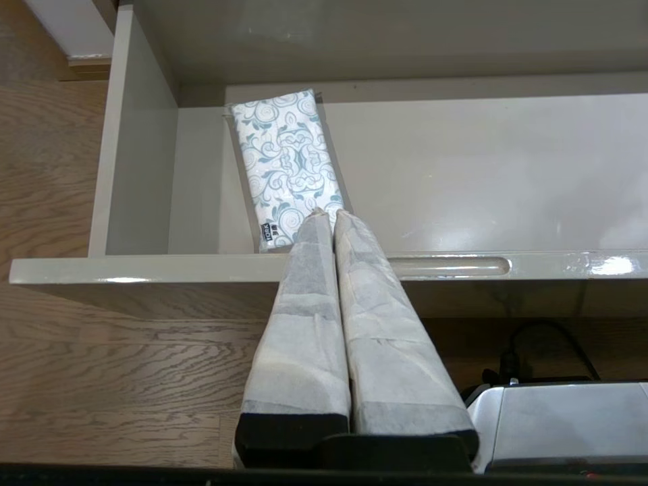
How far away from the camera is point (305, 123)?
546 millimetres

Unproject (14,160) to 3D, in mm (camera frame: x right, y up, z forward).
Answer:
(-749, 199, 1014)

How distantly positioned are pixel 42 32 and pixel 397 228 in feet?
3.219

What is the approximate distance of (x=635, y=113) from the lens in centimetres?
58.4

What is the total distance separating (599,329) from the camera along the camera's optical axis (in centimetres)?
90.9

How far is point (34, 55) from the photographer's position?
3.628 ft

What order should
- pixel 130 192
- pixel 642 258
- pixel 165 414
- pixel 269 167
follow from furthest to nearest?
pixel 165 414 > pixel 269 167 > pixel 130 192 > pixel 642 258

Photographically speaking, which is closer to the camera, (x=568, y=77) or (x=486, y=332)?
(x=568, y=77)

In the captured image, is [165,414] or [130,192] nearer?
[130,192]

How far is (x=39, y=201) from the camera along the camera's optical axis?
3.225 feet

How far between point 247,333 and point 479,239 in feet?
1.741

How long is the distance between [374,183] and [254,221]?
157 millimetres

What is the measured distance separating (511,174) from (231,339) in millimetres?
605

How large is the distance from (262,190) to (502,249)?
29.1cm

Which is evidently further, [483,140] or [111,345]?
[111,345]

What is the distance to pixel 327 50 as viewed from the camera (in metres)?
0.537

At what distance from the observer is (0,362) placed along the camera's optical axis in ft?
2.867

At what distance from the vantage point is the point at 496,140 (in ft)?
1.887

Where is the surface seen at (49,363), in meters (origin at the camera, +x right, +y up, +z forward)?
(-0.572, -0.252, 0.874)

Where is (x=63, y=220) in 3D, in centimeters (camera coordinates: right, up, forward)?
(-59.8, 5.2, 96.8)

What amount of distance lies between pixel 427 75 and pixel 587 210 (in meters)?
0.259

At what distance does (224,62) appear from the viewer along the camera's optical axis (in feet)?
1.806

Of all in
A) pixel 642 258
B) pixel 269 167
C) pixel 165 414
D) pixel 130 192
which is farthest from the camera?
pixel 165 414
